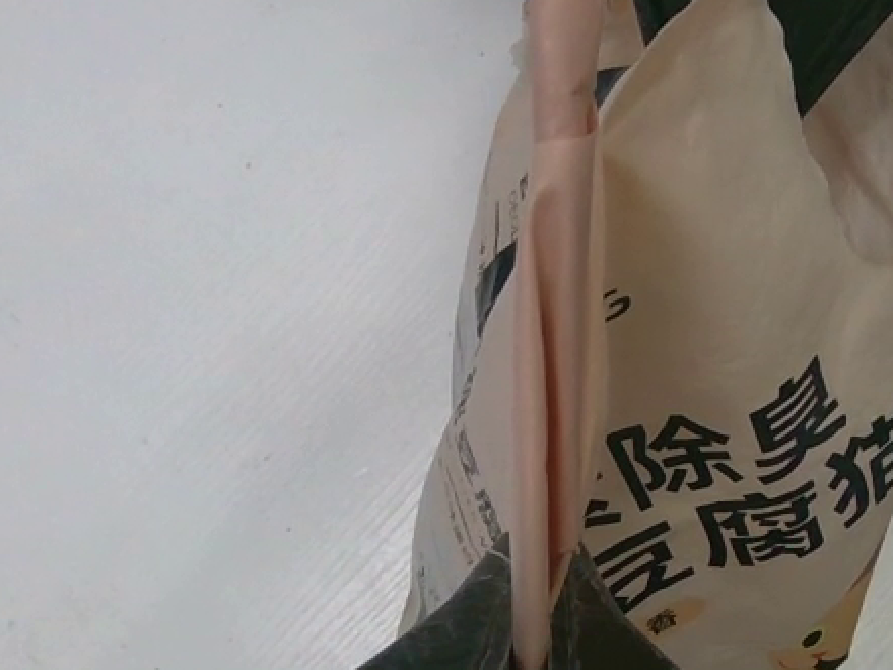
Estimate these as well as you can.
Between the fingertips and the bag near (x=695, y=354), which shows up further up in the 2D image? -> the bag near (x=695, y=354)
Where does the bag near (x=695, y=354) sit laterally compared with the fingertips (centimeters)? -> right 2.5 centimeters
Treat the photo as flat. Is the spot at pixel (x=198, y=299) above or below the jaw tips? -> above
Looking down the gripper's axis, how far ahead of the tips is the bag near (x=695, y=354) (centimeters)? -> 2.8 centimeters
